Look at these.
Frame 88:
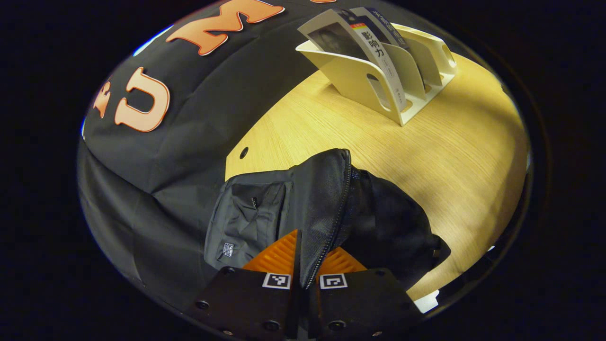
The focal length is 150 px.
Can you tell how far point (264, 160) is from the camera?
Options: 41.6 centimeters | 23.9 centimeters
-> 41.6 centimeters
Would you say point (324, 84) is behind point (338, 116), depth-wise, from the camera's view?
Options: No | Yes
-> Yes
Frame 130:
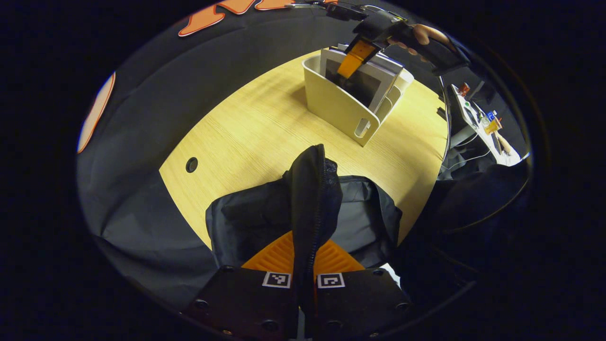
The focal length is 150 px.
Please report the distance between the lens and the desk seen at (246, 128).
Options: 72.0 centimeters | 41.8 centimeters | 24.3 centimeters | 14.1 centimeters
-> 41.8 centimeters
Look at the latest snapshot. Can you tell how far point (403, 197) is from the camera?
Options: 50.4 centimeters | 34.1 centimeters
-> 34.1 centimeters
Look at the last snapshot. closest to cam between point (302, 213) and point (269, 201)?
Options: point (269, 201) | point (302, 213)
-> point (302, 213)
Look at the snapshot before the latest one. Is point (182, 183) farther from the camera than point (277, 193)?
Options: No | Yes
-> Yes
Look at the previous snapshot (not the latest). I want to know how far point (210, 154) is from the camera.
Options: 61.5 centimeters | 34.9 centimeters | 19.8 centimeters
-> 61.5 centimeters
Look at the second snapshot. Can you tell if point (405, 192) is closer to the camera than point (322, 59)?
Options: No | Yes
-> No
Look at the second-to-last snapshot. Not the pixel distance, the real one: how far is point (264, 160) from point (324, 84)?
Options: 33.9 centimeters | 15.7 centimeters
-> 33.9 centimeters
